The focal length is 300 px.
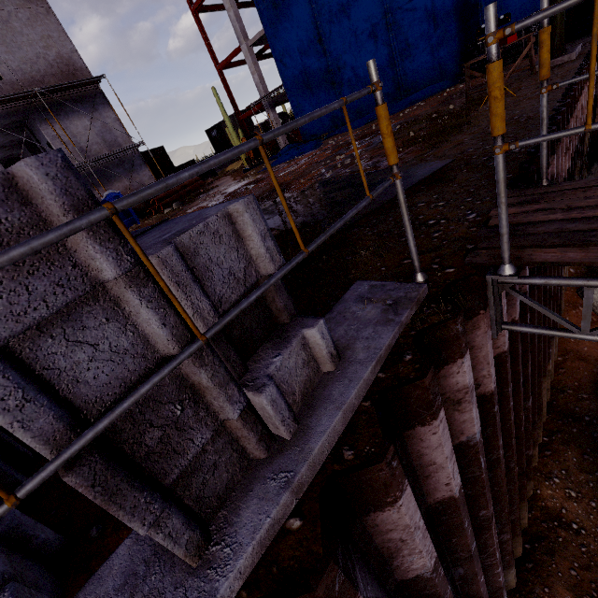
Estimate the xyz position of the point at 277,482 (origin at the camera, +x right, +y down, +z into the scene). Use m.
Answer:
(-0.10, 0.84, 1.37)

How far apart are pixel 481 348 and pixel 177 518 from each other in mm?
2369

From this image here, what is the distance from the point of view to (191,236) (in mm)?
1229

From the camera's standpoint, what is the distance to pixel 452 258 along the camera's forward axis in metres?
2.49

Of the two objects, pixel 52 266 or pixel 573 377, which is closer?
pixel 52 266

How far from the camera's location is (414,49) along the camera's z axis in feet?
50.2

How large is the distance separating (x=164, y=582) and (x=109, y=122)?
86.4 ft

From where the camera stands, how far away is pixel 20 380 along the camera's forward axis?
84 centimetres

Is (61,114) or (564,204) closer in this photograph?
(564,204)

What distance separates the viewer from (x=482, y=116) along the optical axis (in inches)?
257

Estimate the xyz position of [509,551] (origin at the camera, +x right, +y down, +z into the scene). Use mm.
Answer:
(3042, 3649, 4316)

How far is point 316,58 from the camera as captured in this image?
60.5 ft

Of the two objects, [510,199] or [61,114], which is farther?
[61,114]

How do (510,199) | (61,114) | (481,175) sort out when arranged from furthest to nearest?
(61,114) > (481,175) > (510,199)

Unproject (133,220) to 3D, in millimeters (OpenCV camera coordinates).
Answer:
(-10782, -5133, 19438)

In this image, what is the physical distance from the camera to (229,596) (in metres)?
1.13

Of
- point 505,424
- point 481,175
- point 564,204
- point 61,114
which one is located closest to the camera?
point 564,204

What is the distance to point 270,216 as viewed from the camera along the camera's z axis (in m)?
6.12

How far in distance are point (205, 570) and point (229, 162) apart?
41.0m

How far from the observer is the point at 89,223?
814 mm

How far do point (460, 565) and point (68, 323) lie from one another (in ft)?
12.0

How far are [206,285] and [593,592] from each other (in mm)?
7774

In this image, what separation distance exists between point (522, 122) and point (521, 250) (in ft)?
14.3
